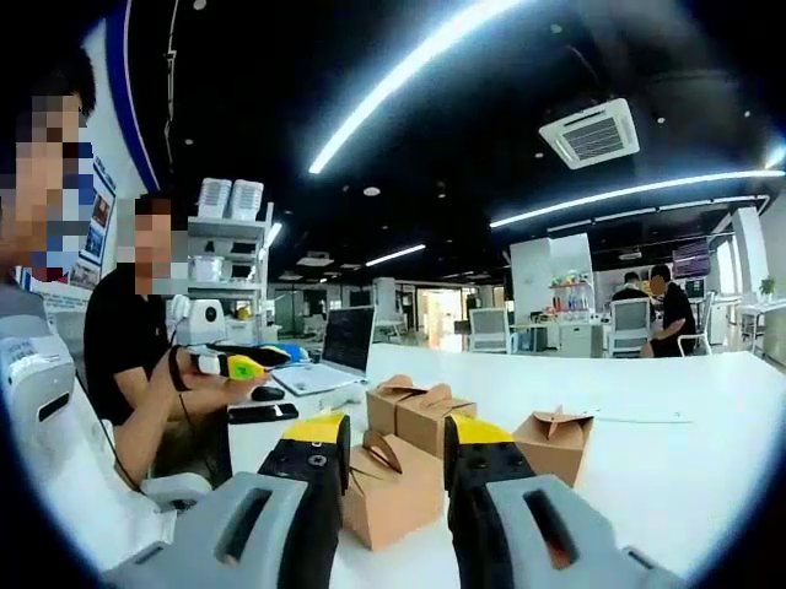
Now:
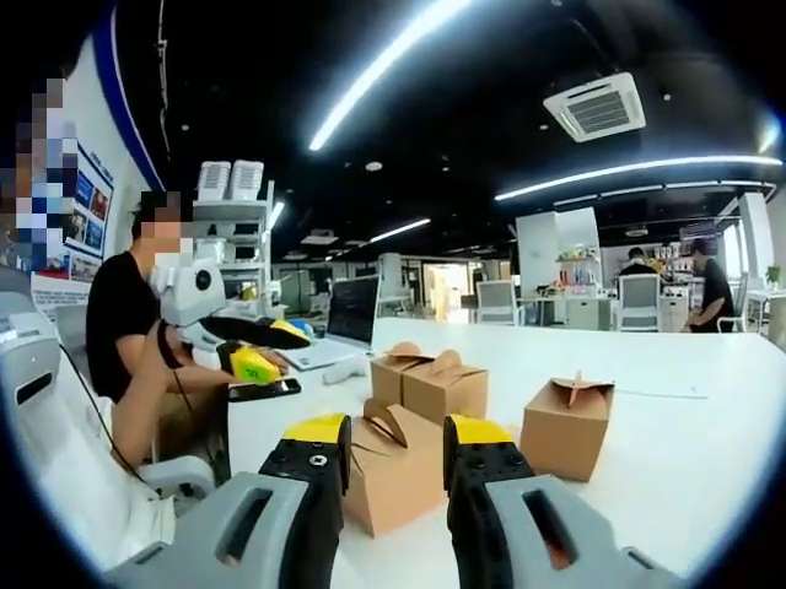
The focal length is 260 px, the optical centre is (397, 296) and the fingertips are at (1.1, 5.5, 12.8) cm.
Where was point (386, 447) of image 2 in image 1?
[383, 472]
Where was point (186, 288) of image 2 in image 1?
[200, 322]
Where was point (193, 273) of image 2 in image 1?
[203, 308]
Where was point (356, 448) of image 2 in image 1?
[356, 472]
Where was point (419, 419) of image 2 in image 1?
[412, 447]
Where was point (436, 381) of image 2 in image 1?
[428, 412]
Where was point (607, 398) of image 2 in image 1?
[585, 429]
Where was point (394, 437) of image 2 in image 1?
[390, 463]
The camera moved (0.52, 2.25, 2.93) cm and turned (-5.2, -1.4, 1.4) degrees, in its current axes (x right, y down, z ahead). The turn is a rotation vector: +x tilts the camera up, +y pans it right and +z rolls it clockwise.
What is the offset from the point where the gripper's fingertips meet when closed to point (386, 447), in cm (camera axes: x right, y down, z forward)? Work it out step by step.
In image 1: (383, 472)
Lens distortion: too large to triangulate
Depth: about 18.5 cm
Right of the camera: about -0.8 cm
Down from the camera: about 12.3 cm
Offset = (right, down, depth) - fingertips = (-0.8, 12.3, 18.5) - (1.1, 5.5, 12.8) = (-1.9, 6.8, 5.7) cm
Is that point where the fingertips would close? no
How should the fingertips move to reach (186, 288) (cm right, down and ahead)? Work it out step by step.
In image 1: (200, 322)
Lens distortion: too large to triangulate
Depth: about 20.5 cm
Right of the camera: about -22.1 cm
Down from the camera: about -0.7 cm
Offset = (right, down, depth) - fingertips = (-22.1, -0.7, 20.5) - (1.1, 5.5, 12.8) = (-23.2, -6.2, 7.7) cm
Is that point where the fingertips would close? no
